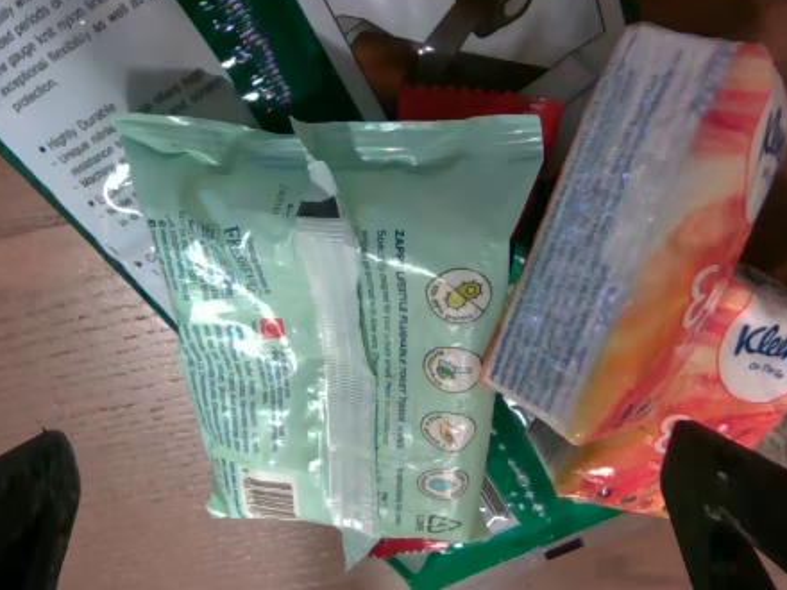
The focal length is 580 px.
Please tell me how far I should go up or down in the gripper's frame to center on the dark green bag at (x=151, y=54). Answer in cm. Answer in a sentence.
The up/down move of the end effector in its own frame that lines it up with the dark green bag at (x=151, y=54) is 6 cm up.
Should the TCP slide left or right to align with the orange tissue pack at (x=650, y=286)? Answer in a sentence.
Relative to my fingers, the orange tissue pack at (x=650, y=286) is on my right.
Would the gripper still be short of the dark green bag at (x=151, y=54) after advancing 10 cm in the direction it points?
no
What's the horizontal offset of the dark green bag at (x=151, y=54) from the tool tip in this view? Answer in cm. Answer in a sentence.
With respect to the gripper tips, the lateral displacement of the dark green bag at (x=151, y=54) is 4 cm left.
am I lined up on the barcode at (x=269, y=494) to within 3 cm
no
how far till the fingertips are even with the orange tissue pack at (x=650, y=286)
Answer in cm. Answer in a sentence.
The along-axis distance from the fingertips to the orange tissue pack at (x=650, y=286) works out to 2 cm.
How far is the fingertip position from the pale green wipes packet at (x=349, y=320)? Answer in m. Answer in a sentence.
The distance from the fingertips to the pale green wipes packet at (x=349, y=320) is 0.04 m.
